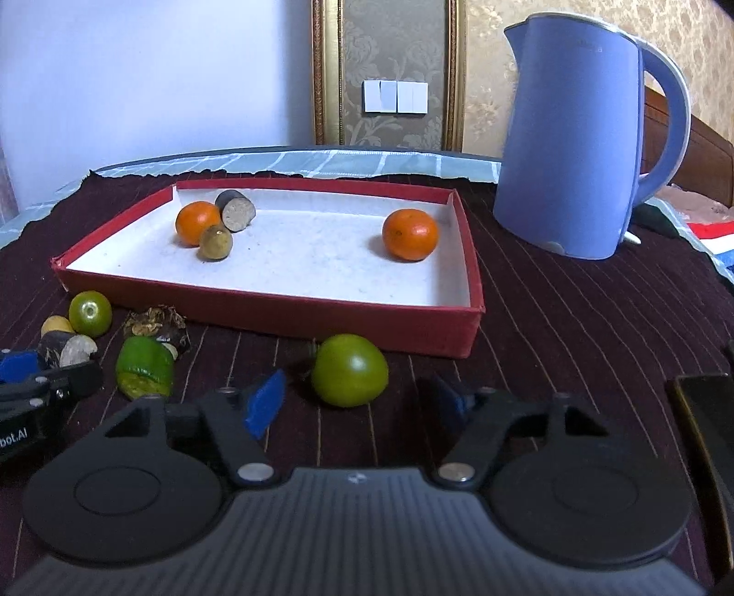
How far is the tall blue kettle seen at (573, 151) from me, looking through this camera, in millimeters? 238 millimeters.
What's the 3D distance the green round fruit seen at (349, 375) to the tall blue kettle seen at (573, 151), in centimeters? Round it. 27 centimeters.
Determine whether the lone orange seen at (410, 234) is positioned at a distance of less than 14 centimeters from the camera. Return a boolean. False
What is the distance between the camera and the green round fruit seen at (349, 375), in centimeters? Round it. 13 centimeters.
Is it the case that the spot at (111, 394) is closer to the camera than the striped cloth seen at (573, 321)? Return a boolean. True
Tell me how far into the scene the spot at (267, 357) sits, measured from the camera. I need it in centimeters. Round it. 18 centimeters.
